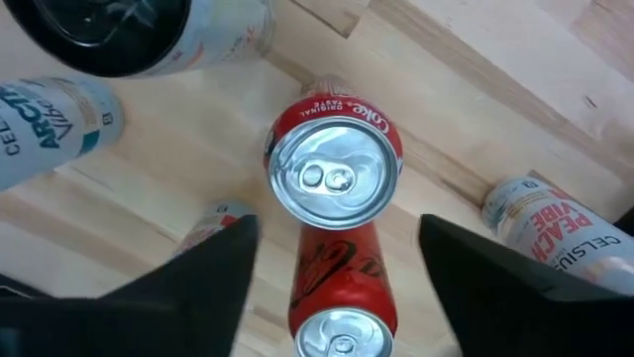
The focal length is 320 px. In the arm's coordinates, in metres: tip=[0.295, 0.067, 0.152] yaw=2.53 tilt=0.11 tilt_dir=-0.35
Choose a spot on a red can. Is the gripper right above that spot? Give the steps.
Red can: pixel (335, 178)
Where the gripper would land: (348, 192)
Error right in the image ≈ -0.006 m
Error up in the image ≈ 0.007 m
Image right, in the arm's axes = (cos(yaw), sin(yaw)) = (cos(2.53), sin(2.53)) = (-0.819, 0.574)
Image up, in the arm's axes = (-sin(yaw), cos(yaw)) = (-0.574, -0.819)
Move = error right × image right + error up × image up = -0.006 × (-0.819, 0.574) + 0.007 × (-0.574, -0.819) = (0.001, -0.009) m
Goal = tip + move = (0.295, 0.067) + (0.001, -0.009) = (0.296, 0.058) m
Distance to move = √(0.001² + (-0.009)²) = 0.009 m
Lined up (within 0.02 m)? 0.009 < 0.02, so yes
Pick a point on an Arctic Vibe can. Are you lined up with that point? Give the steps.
Arctic Vibe can: pixel (50, 129)
Where the gripper would land: (348, 192)
Error right in the image ≈ -0.173 m
Error up in the image ≈ 0.013 m
Image right, in the arm's axes = (cos(yaw), sin(yaw)) = (cos(2.53), sin(2.53)) = (-0.819, 0.574)
Image up, in the arm's axes = (-sin(yaw), cos(yaw)) = (-0.574, -0.819)
Move = error right × image right + error up × image up = -0.173 × (-0.819, 0.574) + 0.013 × (-0.574, -0.819) = (0.134, -0.110) m
Goal = tip + move = (0.295, 0.067) + (0.134, -0.110) = (0.429, -0.043) m
Distance to move = √(0.134² + (-0.110)²) = 0.173 m
Lined up (within 0.02 m)? 0.173 ≥ 0.02, so no
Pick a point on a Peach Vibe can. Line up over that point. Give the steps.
Peach Vibe can: pixel (545, 230)
Where the gripper would land: (348, 192)
Error right in the image ≈ 0.125 m
Error up in the image ≈ -0.050 m
Image right, in the arm's axes = (cos(yaw), sin(yaw)) = (cos(2.53), sin(2.53)) = (-0.819, 0.574)
Image up, in the arm's axes = (-sin(yaw), cos(yaw)) = (-0.574, -0.819)
Move = error right × image right + error up × image up = 0.125 × (-0.819, 0.574) + (-0.050) × (-0.574, -0.819) = (-0.074, 0.113) m
Goal = tip + move = (0.295, 0.067) + (-0.074, 0.113) = (0.221, 0.180) m
Distance to move = √((-0.074)² + 0.113²) = 0.135 m
Lined up already (within 0.02 m)? 0.135 ≥ 0.02, so no
